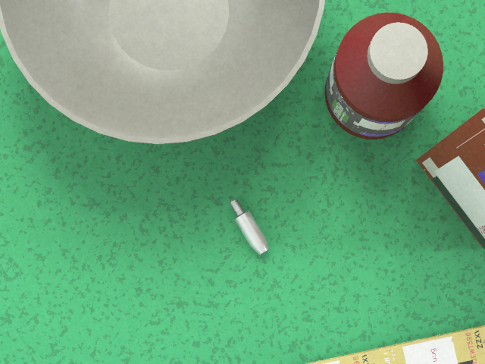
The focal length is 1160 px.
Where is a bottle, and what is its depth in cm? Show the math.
Location: (383, 75)
Opposite edges: (343, 38), (419, 111)
Size in pixels = sqrt((419 - 343)^2 + (111 - 38)^2) = 105 px
Actual size: about 5.8 cm
Distance from the camera = focal length * actual size / size in pixels = 1160 * 5.8 / 105 = 64.1 cm
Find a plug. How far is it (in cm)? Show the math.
Location: (249, 228)
Opposite edges: (232, 200), (264, 252)
Size in pixels = sqrt((264 - 232)^2 + (252 - 200)^2) = 61 px
Actual size: about 3.7 cm
Distance from the camera = focal length * actual size / size in pixels = 1160 * 3.7 / 61 = 70.4 cm
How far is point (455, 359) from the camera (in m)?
0.700
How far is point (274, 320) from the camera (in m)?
0.714
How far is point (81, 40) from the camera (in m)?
0.718
